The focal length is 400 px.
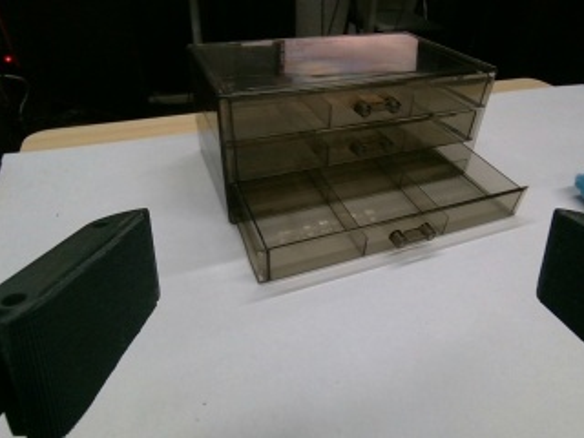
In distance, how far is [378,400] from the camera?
204 mm

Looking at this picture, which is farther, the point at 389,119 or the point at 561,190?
the point at 561,190

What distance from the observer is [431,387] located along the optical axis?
20.9 centimetres

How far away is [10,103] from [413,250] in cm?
179.4

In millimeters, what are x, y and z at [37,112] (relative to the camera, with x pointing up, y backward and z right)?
(453, -1750, -1073)

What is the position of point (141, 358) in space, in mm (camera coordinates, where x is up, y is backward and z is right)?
(-77, -225, -83)

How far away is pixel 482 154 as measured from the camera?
1.362ft

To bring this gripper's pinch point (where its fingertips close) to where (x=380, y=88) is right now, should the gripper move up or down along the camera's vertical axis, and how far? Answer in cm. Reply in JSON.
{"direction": "up", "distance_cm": 10.5}

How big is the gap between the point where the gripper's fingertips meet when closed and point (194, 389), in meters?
0.14

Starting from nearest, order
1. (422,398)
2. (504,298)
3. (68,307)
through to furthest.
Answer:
(68,307) → (422,398) → (504,298)

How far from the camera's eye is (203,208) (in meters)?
0.33

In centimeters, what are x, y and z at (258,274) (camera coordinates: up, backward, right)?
(-3.7, -26.8, -2.2)

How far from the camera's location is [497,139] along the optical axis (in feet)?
1.45

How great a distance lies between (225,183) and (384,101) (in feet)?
0.44

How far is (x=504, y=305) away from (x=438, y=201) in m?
0.12

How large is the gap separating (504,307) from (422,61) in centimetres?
21.2

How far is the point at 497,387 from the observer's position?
8.18 inches

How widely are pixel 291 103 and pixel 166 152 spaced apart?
18.3 centimetres

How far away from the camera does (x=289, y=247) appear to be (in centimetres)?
26.0

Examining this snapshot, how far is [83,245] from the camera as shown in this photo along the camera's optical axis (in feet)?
0.25

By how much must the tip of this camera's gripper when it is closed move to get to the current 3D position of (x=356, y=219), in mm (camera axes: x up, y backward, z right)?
(7, -206, 35)

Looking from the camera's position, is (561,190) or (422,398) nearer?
(422,398)

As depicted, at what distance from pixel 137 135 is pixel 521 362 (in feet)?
1.51

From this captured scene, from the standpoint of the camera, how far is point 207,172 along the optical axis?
0.38m

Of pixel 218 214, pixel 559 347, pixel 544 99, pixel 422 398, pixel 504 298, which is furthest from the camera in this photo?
pixel 544 99

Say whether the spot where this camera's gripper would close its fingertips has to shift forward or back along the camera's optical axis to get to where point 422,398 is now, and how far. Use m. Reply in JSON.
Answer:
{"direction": "forward", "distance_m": 0.092}

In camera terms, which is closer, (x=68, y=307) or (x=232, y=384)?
(x=68, y=307)
